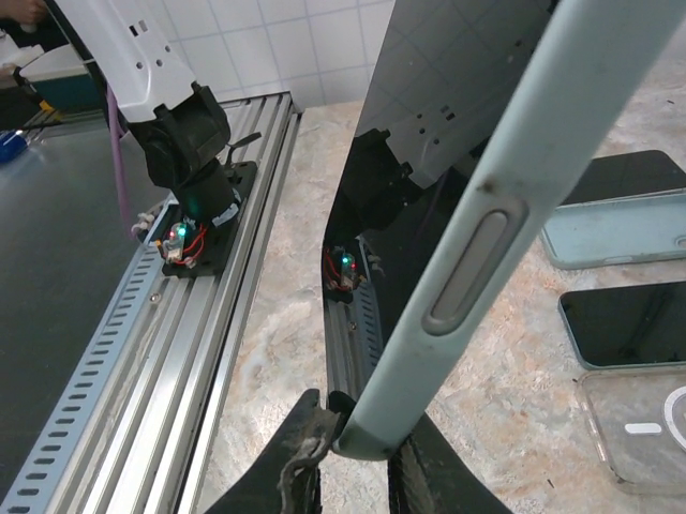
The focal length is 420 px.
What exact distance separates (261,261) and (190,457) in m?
0.202

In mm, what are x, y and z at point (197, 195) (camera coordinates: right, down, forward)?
(-162, -67, 453)

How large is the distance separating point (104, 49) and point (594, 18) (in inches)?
15.87

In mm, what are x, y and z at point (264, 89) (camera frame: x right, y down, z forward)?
(-143, -290, 720)

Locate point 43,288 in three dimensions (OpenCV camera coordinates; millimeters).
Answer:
(-352, 36, 481)

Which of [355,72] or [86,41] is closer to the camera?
[86,41]

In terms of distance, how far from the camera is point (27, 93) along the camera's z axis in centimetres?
87.9

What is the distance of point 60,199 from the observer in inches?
24.31

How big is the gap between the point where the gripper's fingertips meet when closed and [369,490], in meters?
0.216

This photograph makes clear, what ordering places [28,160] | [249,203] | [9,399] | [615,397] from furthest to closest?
[28,160]
[249,203]
[9,399]
[615,397]

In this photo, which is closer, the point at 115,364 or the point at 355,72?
the point at 115,364

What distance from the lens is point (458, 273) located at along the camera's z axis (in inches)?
2.11

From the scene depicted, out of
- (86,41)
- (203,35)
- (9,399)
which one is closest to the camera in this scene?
(86,41)

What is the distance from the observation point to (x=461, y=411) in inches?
11.78

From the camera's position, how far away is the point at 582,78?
3.8 cm

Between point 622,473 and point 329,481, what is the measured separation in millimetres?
184

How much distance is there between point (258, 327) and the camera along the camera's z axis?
0.385 meters

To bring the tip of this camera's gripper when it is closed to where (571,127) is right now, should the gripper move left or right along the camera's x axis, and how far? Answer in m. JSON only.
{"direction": "right", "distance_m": 0.020}

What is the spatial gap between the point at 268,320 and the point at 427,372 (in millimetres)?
339

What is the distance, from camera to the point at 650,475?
0.252 m

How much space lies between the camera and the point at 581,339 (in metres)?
0.312

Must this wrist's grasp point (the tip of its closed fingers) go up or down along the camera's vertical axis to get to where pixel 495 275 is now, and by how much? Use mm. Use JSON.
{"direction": "up", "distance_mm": 32}

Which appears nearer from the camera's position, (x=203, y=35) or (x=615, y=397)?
(x=615, y=397)

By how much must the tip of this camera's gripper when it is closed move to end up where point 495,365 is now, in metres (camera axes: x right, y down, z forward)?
(0.111, 0.048, 0.224)

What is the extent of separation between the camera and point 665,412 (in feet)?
0.898

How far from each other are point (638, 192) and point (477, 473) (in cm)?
31.5

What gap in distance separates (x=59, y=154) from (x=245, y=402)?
65.2 centimetres
